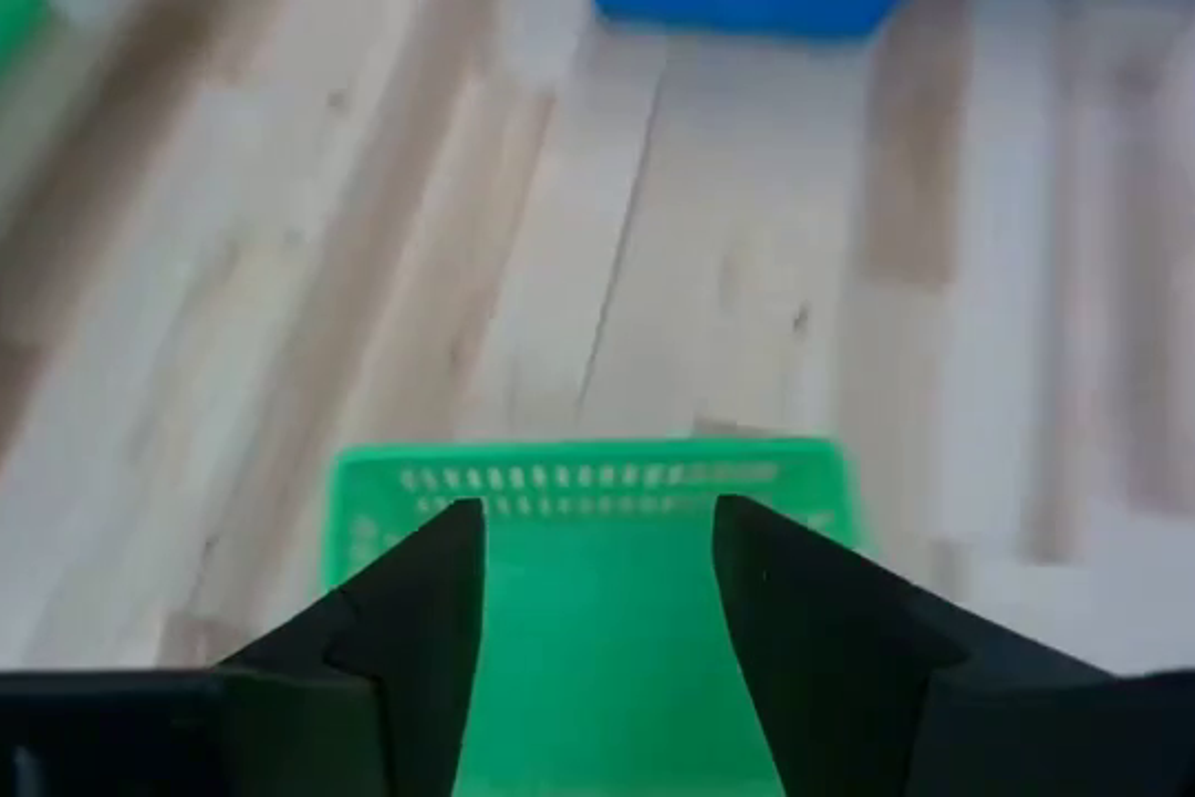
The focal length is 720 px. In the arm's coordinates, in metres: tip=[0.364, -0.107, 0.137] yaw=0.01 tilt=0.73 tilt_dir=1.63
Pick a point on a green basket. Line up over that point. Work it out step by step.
Green basket: pixel (589, 598)
Spot straight below the gripper: (582, 617)
Offset right in the image ≈ 0.002 m
Offset up in the image ≈ 0.006 m
Image right, in the arm's axes = (cos(yaw), sin(yaw)) = (cos(0.01), sin(0.01)) = (1.000, 0.010)
Image up, in the arm's axes = (-sin(yaw), cos(yaw)) = (-0.010, 1.000)
Move = offset right × image right + offset up × image up = 0.002 × (1.000, 0.010) + 0.006 × (-0.010, 1.000) = (0.002, 0.006) m
New position = tip + move = (0.364, -0.107) + (0.002, 0.006) = (0.366, -0.101) m
Length of the move = √(0.002² + 0.006²) = 0.006 m
Lined up to begin with (within 0.02 m)? 0.006 < 0.02, so yes
